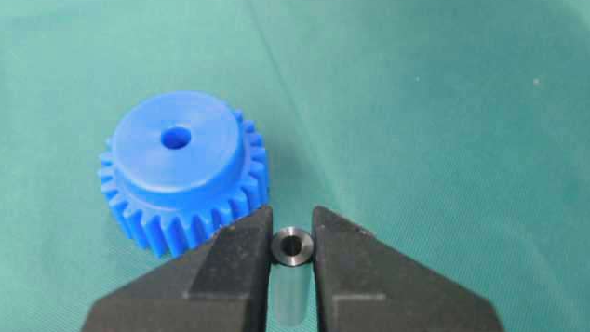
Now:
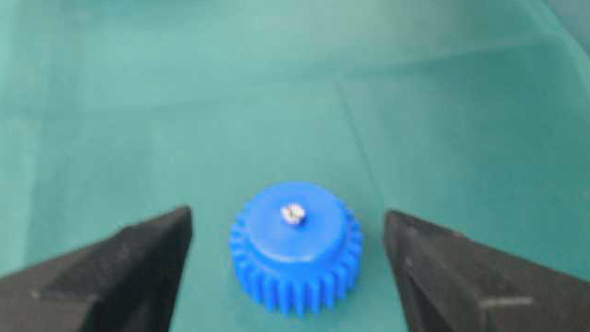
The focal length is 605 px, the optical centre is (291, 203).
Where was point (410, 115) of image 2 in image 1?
[326, 6]
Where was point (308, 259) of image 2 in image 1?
[191, 189]
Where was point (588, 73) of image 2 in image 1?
out of view
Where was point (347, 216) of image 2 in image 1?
[246, 130]
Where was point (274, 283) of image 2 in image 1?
[157, 219]
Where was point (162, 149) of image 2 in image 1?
[23, 66]
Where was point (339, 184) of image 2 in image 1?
[241, 94]
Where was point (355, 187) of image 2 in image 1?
[261, 96]
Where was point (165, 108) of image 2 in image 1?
[27, 16]
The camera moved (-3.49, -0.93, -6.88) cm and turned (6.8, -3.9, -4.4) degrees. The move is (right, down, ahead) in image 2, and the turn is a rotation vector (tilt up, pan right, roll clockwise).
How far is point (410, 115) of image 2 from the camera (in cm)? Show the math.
Match in image 1: (326, 6)
Lens distortion: small
Corrected for the turn = (326, 6) rotated by (-6.8, 3.9, 4.4) degrees = (378, 86)
Shift in x = 378 − 410 = -32 px
Pixels from centre = 378 − 291 = 87 px
Depth = (focal length × move right − pixels from centre × move ahead) ÷ shift = (605 × (-3.49) − 87 × (-6.88)) ÷ (-32) = (-2111.45 − (-598.56)) ÷ (-32) = -1512.89 ÷ (-32) = 47.3 cm
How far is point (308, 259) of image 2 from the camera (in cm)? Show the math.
Match in image 1: (191, 189)
Lens distortion: small
Corrected for the turn = (191, 189) rotated by (-6.8, 3.9, 4.4) degrees = (231, 255)
Shift in x = 231 − 308 = -77 px
Pixels from centre = 231 − 291 = -60 px
Depth = (focal length × move right − pixels from centre × move ahead) ÷ shift = (605 × (-3.49) − (-60) × (-6.88)) ÷ (-77) = (-2111.45 − 412.8) ÷ (-77) = -2524.25 ÷ (-77) = 32.8 cm
